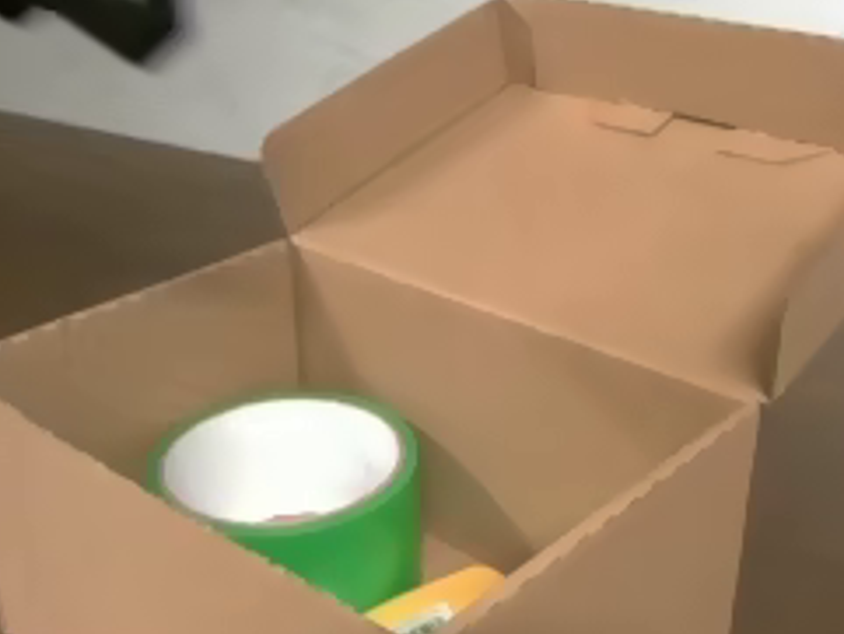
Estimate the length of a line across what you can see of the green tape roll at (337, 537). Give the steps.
Real span: about 8.6 cm
Edges: (207, 414), (419, 537)
Span in pixels = sqrt((419 - 207)^2 + (537 - 414)^2) = 245 px
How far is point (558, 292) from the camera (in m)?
0.366
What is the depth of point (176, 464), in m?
0.389
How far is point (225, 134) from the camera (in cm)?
82.1
